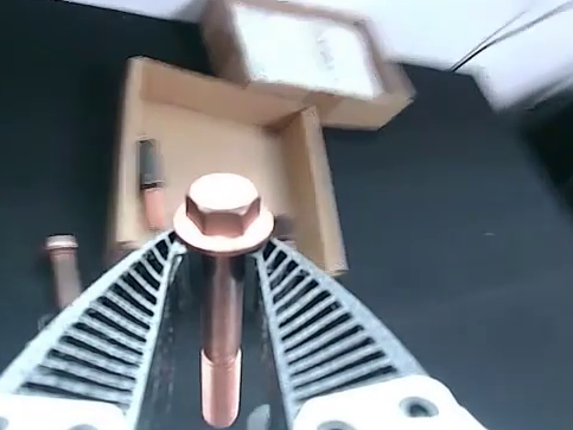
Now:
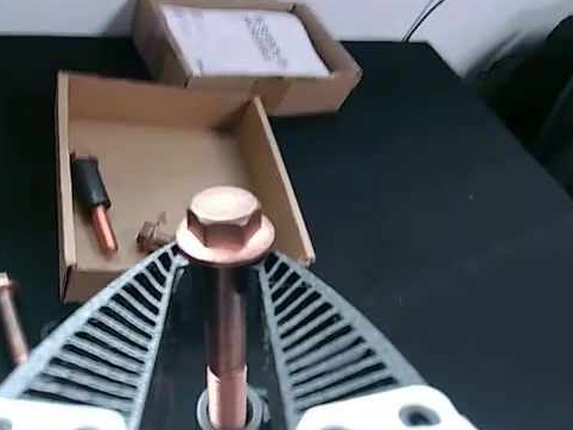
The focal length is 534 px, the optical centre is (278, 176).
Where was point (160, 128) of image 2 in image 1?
[214, 121]
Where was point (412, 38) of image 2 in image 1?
[459, 70]
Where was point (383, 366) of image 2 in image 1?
on the gripper
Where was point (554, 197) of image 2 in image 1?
[572, 250]
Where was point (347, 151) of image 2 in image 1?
[382, 171]
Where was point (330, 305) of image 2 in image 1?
on the gripper
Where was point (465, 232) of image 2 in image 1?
[480, 269]
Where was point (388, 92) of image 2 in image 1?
[431, 118]
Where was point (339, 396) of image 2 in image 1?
on the gripper
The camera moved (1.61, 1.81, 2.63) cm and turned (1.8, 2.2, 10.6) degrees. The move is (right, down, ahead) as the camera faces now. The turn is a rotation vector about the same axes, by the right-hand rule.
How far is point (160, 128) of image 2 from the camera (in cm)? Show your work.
Same point in image 1: (214, 121)
Lens distortion: small
Corrected for the turn = (214, 121) rotated by (-1.8, -2.2, -10.6) degrees = (186, 152)
Shift in x = 186 − 160 = 26 px
Pixels from centre = 186 − 278 = -92 px
Depth = (focal length × move right − pixels from centre × move ahead) / shift = (534 × 1.61 − (-92) × 2.63) / 26 = (859.74 − (-241.96)) / 26 = 1101.7 / 26 = 42.4 cm
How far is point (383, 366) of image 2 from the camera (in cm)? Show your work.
Same point in image 1: it moves with the camera, so can't triangulate
Estimated depth ≈ 8.6 cm
